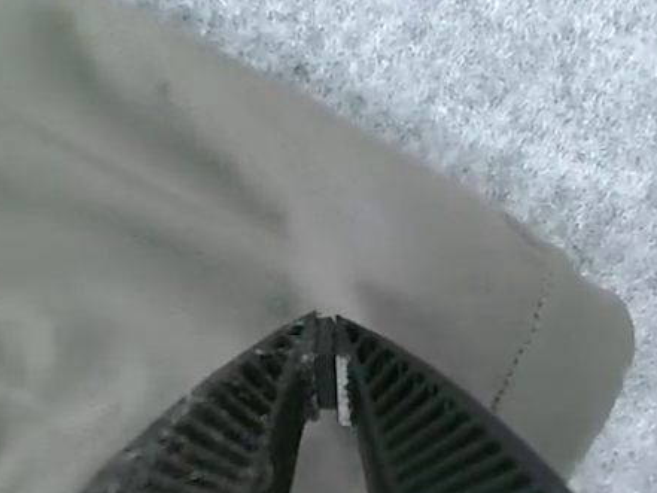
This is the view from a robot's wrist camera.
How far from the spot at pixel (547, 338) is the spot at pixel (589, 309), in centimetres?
1.2 cm
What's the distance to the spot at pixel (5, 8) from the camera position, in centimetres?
14.3 cm
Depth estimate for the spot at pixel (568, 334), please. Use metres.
0.159 m
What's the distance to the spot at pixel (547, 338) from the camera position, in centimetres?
15.8 cm
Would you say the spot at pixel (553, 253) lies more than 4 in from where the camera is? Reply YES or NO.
YES
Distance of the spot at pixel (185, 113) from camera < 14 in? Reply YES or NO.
YES
